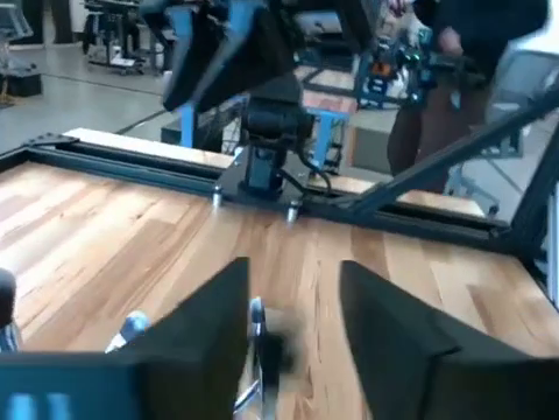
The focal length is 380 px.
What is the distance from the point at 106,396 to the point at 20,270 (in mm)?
393

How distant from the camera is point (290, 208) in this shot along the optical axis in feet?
1.699

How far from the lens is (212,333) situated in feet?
0.205

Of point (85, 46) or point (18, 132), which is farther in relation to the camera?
point (85, 46)

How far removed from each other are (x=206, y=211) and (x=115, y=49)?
504.8 cm

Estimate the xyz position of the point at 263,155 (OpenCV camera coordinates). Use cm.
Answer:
(-2.2, -7.2, 50.8)

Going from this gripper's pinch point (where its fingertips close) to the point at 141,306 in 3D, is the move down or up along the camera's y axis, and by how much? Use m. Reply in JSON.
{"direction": "down", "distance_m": 0.066}

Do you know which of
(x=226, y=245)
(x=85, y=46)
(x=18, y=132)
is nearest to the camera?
(x=226, y=245)

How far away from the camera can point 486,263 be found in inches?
19.37

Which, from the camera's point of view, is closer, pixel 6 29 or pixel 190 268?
pixel 190 268

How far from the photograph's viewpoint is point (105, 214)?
46.4cm

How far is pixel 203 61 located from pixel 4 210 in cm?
33.1

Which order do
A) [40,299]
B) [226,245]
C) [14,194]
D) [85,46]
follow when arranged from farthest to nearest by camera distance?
[85,46] → [14,194] → [226,245] → [40,299]

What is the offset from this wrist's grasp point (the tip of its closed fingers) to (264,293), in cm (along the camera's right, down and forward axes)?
(-2.2, 6.2, 26.5)

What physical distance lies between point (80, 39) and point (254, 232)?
18.172ft

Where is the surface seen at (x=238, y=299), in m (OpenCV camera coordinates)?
(-0.009, 0.019, 0.078)

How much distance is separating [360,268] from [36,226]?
0.434 metres

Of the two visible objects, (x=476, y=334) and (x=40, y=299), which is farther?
(x=40, y=299)

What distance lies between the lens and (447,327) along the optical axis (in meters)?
0.069

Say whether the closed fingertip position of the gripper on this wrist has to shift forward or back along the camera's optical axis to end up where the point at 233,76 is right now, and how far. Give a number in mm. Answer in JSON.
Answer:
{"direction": "forward", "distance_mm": 143}

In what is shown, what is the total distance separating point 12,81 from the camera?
11.201 ft

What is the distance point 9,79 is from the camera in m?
3.395

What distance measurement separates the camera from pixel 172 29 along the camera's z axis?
0.307 m

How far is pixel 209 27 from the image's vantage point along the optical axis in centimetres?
28.4

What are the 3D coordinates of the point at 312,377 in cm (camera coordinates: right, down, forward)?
(2.6, 13.0, 29.3)

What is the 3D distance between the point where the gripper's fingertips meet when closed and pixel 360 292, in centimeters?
2.5

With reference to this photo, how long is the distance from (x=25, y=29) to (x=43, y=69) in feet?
1.512
